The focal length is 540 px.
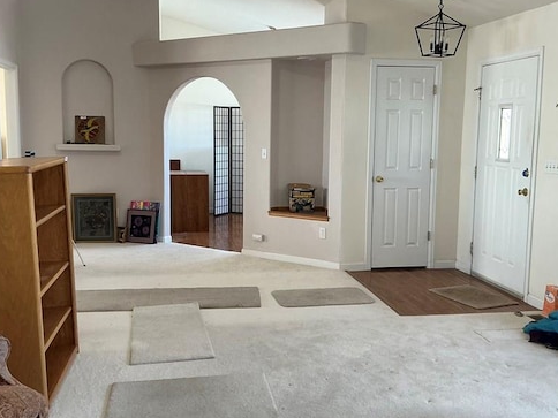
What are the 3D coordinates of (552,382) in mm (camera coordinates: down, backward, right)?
(986, -3097, 1553)

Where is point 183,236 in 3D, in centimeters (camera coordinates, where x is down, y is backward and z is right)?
(38, -756, -132)

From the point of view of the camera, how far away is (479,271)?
5297mm

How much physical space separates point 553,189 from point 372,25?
231cm

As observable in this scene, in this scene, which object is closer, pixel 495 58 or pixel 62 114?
pixel 495 58

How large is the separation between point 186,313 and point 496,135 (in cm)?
317

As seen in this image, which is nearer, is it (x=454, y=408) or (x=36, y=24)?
(x=454, y=408)

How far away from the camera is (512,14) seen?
4630mm

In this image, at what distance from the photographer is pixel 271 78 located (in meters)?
5.92

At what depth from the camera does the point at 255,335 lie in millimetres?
3767

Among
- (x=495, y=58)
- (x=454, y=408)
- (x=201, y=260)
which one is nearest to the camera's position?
(x=454, y=408)

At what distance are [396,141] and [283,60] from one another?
157 centimetres

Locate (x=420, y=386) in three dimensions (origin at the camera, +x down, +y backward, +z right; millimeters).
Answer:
(988, -3042, 787)

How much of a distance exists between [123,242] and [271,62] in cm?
294

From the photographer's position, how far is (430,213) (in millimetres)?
5599

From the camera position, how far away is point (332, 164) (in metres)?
5.52

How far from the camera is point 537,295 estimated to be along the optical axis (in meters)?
4.44

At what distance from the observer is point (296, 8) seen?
6457mm

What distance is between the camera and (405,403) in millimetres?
2843

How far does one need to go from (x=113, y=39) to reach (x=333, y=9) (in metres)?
2.86

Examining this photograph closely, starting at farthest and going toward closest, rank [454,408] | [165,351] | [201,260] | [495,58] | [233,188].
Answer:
1. [233,188]
2. [201,260]
3. [495,58]
4. [165,351]
5. [454,408]

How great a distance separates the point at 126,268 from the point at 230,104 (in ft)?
16.3

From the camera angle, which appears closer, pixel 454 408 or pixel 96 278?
pixel 454 408
